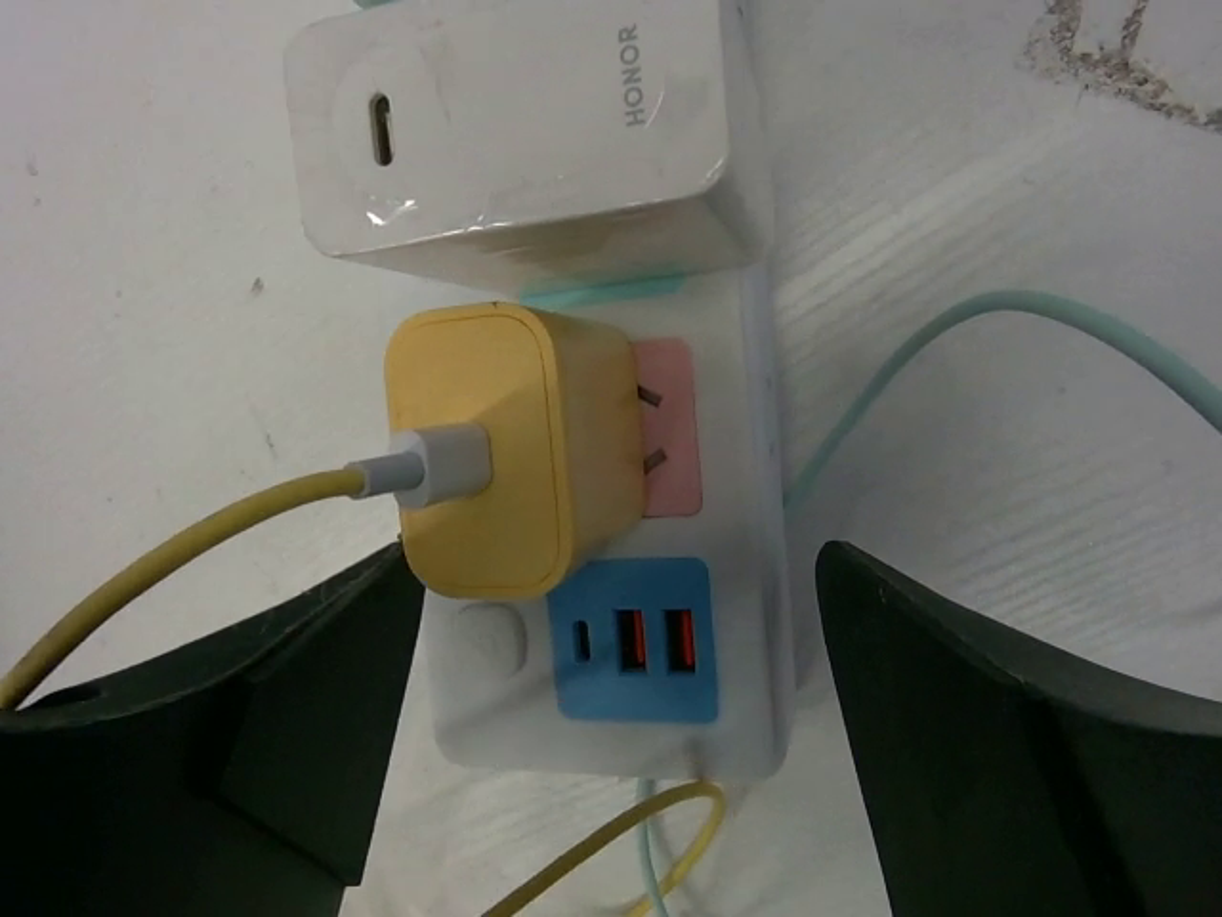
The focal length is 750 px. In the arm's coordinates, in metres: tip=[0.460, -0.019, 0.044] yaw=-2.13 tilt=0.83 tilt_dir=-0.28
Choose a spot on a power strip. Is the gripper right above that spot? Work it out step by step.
Power strip: at (652, 669)
Where the gripper would land: (619, 560)
Gap right in the picture ~ 0.007 m
Gap up in the picture ~ -0.021 m
Picture right, in the arm's axes = (cos(yaw), sin(yaw)) = (cos(-2.13), sin(-2.13)) = (-0.531, -0.848)
Picture up, in the arm's axes = (-sin(yaw), cos(yaw)) = (0.848, -0.531)
Move = gap right * picture right + gap up * picture up = 0.007 * (-0.531, -0.848) + (-0.021) * (0.848, -0.531) = (-0.022, 0.005) m
Target = tip + move = (0.460, -0.019) + (-0.022, 0.005) = (0.438, -0.014) m
Length of the move = sqrt((-0.022)**2 + 0.005**2) = 0.023 m
Lined up (within 0.02 m)? 0.023 >= 0.02, so no
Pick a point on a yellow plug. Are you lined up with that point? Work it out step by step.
Yellow plug: at (545, 381)
Where the gripper would land: (619, 560)
Gap right in the picture ~ 0.004 m
Gap up in the picture ~ 0.033 m
Picture right, in the arm's axes = (cos(yaw), sin(yaw)) = (cos(-2.13), sin(-2.13)) = (-0.531, -0.848)
Picture up, in the arm's axes = (-sin(yaw), cos(yaw)) = (0.848, -0.531)
Move = gap right * picture right + gap up * picture up = 0.004 * (-0.531, -0.848) + 0.033 * (0.848, -0.531) = (0.026, -0.021) m
Target = tip + move = (0.460, -0.019) + (0.026, -0.021) = (0.486, -0.040) m
Length of the move = sqrt(0.026**2 + (-0.021)**2) = 0.033 m
Lined up (within 0.02 m)? 0.033 >= 0.02, so no
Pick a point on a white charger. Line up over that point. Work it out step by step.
White charger: at (520, 148)
Where the gripper would land: (619, 560)
Gap right in the picture ~ 0.007 m, ignoring height (the point only appears left of the landing spot because of the viewpoint)
Gap up in the picture ~ 0.060 m
Picture right, in the arm's axes = (cos(yaw), sin(yaw)) = (cos(-2.13), sin(-2.13)) = (-0.531, -0.848)
Picture up, in the arm's axes = (-sin(yaw), cos(yaw)) = (0.848, -0.531)
Move = gap right * picture right + gap up * picture up = 0.007 * (-0.531, -0.848) + 0.060 * (0.848, -0.531) = (0.047, -0.038) m
Target = tip + move = (0.460, -0.019) + (0.047, -0.038) = (0.507, -0.057) m
Length of the move = sqrt(0.047**2 + (-0.038)**2) = 0.060 m
Lined up before moving (within 0.02 m)? 0.060 >= 0.02, so no
